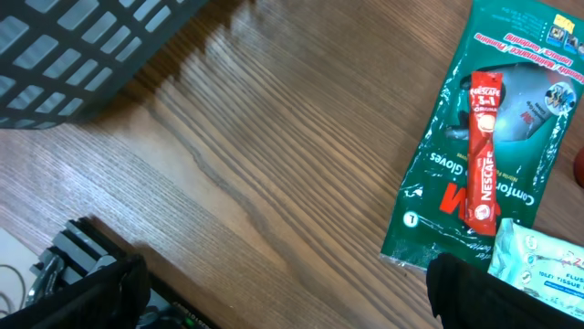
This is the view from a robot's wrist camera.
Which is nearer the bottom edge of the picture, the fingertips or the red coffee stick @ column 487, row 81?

the fingertips

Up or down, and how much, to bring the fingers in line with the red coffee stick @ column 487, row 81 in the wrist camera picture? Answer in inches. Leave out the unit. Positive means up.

0.8

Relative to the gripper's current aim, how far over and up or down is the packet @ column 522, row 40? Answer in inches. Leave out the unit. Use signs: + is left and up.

[-8.9, 2.2]

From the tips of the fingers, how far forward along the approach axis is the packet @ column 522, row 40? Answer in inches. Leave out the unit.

9.5

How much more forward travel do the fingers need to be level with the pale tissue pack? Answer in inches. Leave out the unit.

5.1

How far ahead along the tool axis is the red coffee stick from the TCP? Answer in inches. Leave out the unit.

8.7

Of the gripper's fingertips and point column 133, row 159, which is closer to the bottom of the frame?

the gripper's fingertips

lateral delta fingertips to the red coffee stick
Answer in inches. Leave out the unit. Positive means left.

-7.4

